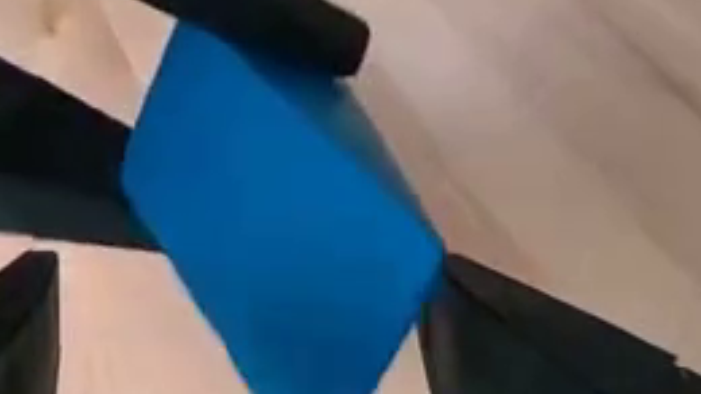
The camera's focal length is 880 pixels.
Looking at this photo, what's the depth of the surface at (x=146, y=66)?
309 millimetres
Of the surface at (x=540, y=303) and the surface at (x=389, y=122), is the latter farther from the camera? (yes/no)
yes
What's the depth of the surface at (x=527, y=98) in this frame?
230 millimetres
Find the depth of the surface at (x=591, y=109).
221 millimetres
